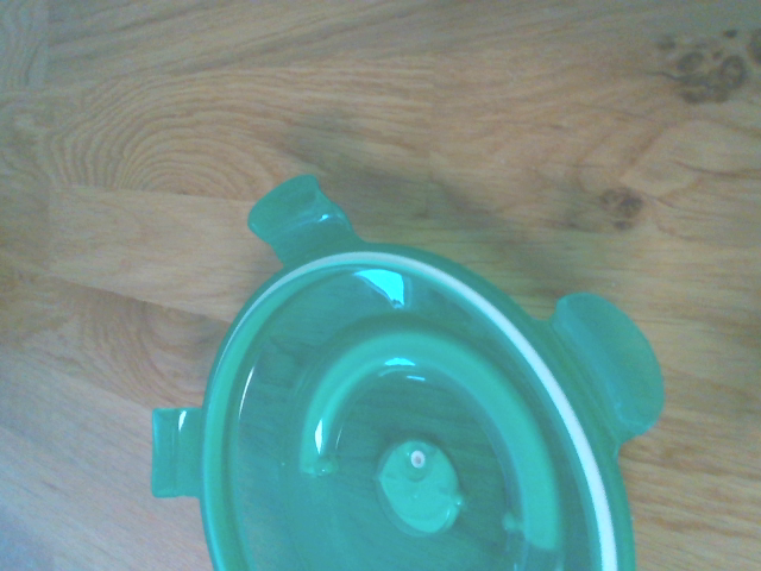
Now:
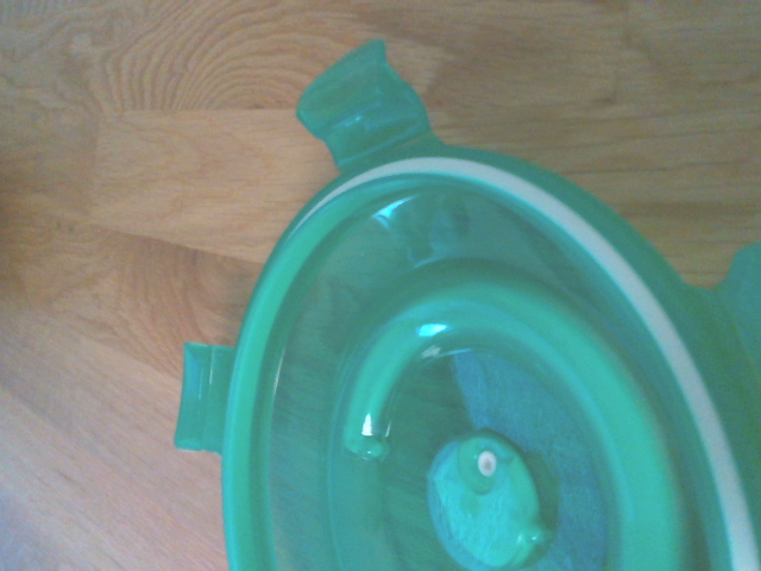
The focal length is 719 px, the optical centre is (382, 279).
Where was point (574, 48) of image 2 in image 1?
[400, 177]
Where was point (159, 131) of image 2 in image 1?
[104, 204]
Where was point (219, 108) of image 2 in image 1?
[153, 191]
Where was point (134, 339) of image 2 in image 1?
[100, 372]
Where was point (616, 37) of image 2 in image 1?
[424, 174]
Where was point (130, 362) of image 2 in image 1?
[97, 391]
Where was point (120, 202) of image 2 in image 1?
[75, 260]
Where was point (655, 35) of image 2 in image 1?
[446, 175]
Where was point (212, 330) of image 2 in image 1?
[164, 365]
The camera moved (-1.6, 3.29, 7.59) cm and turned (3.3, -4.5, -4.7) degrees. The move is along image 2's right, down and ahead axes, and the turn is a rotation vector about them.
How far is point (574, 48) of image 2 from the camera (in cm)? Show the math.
Same point in image 1: (400, 177)
Lens distortion: small
Corrected for the turn = (400, 177) rotated by (-3.3, 4.5, 4.7) degrees = (463, 223)
Parallax in y = 223 - 48 = 175 px
Pixels from centre = 223 - 279 = -56 px
Depth = (focal length · move down - pixels from centre · move ahead) / parallax = (719 · 3.29 - (-56) · 7.59) / 175 = (2365.51 - (-425.04)) / 175 = 2790.55 / 175 = 15.9 cm
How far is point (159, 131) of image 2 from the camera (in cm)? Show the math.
Same point in image 1: (104, 204)
Lens distortion: small
Corrected for the turn = (104, 204) rotated by (-3.3, 4.5, 4.7) degrees = (173, 228)
Parallax in y = 228 - 131 = 97 px
Pixels from centre = 228 - 279 = -51 px
Depth = (focal length · move down - pixels from centre · move ahead) / parallax = (719 · 3.29 - (-51) · 7.59) / 97 = (2365.51 - (-387.09)) / 97 = 2752.6 / 97 = 28.4 cm
